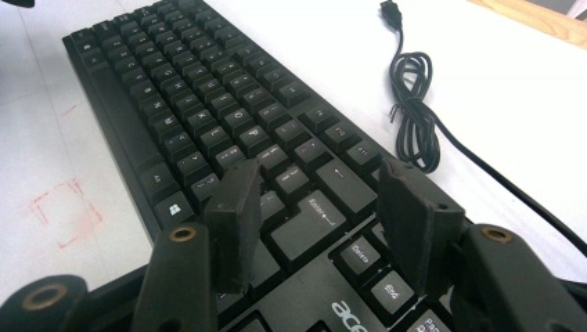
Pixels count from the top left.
* **the key at <337, 179> physical width:** 2 centimetres.
* **the keyboard depth (from camera):** 19 centimetres.
* **physical length of the key at <337, 179>:** 3 centimetres.
* **dist the key at <337, 179> to the keyboard at <202, 107>:** 10 centimetres.
